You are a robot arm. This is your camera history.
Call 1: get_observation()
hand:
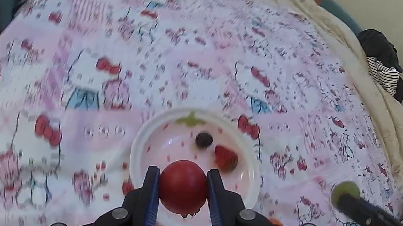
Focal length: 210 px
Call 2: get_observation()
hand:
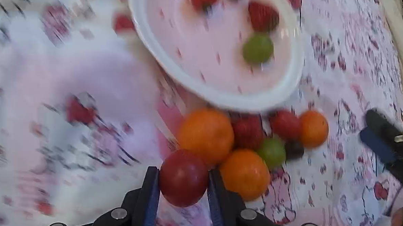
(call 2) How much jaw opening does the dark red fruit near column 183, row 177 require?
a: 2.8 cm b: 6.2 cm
a: 2.8 cm
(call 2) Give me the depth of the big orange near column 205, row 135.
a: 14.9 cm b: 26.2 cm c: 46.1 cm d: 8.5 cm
a: 14.9 cm
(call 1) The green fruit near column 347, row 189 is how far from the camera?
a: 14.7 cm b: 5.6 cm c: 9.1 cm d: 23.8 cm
a: 14.7 cm
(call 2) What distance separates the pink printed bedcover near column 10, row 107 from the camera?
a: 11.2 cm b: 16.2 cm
a: 11.2 cm
